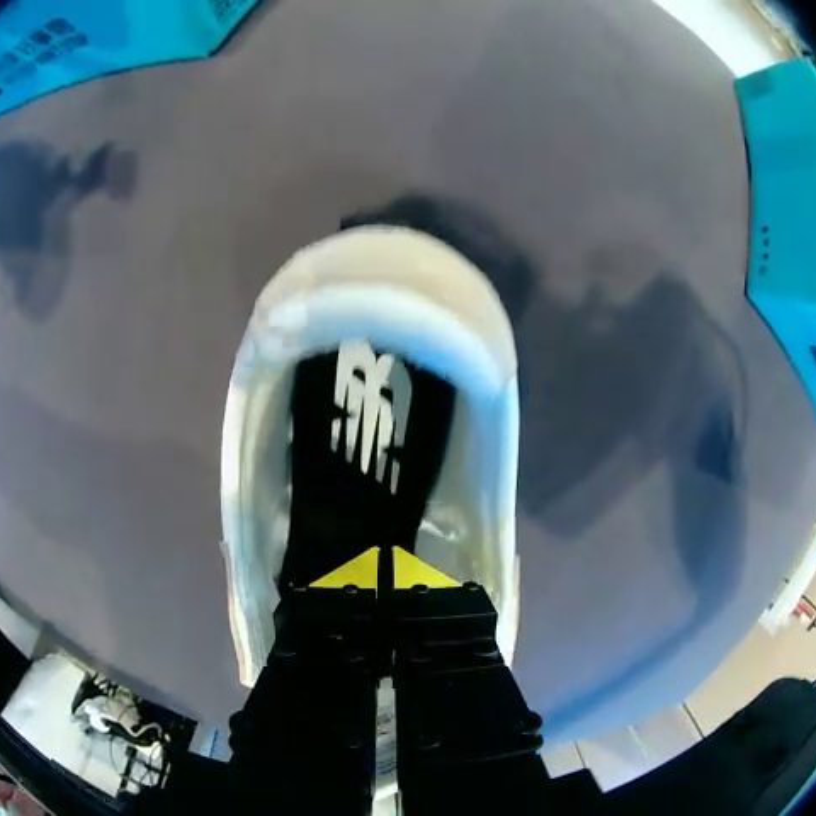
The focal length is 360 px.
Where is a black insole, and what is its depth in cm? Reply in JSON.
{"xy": [354, 505], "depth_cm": 13.4}
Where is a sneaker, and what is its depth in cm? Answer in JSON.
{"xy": [369, 437], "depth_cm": 12.8}
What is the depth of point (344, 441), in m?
0.129
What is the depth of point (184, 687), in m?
0.252
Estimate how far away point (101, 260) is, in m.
0.143
